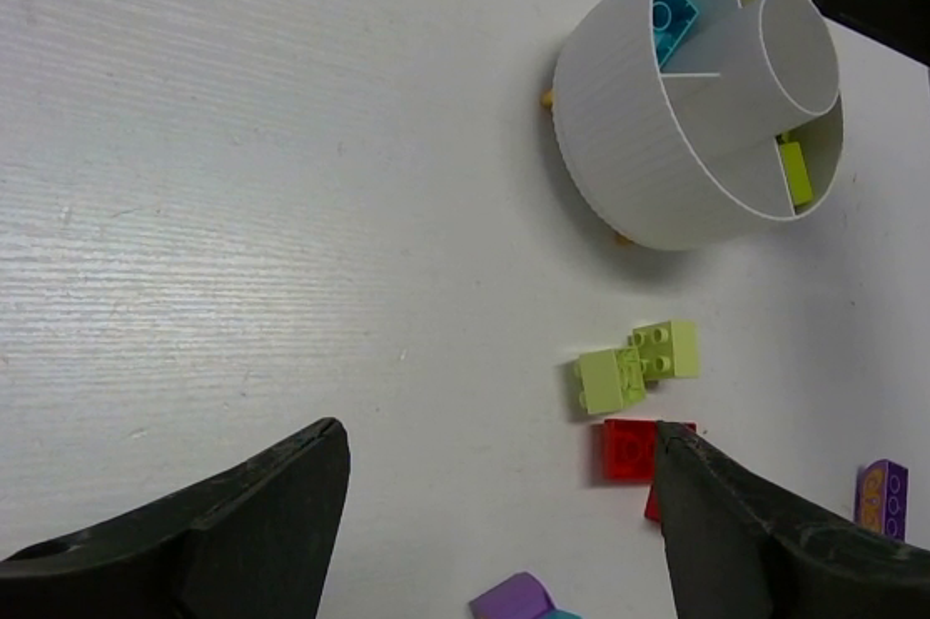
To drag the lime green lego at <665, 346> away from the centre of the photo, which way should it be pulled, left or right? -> right
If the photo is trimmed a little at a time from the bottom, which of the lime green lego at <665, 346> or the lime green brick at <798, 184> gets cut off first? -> the lime green lego
